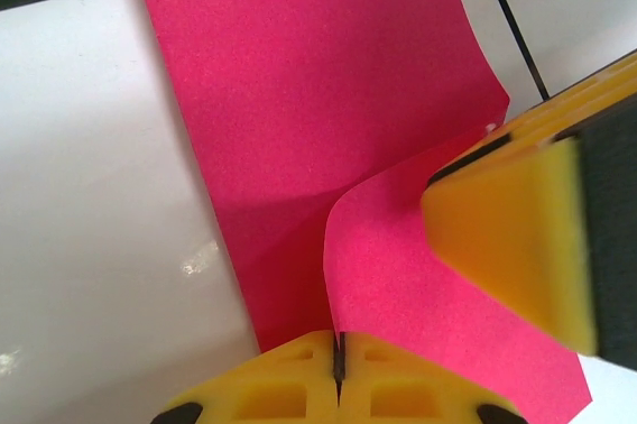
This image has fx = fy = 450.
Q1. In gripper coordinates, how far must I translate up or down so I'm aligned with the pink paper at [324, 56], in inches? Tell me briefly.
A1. It's 2.1 in up.

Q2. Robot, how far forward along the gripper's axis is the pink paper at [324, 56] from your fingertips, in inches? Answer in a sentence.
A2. The axial distance from the jaws to the pink paper at [324, 56] is 1.9 in.

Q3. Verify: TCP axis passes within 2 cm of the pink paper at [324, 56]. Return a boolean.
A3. False

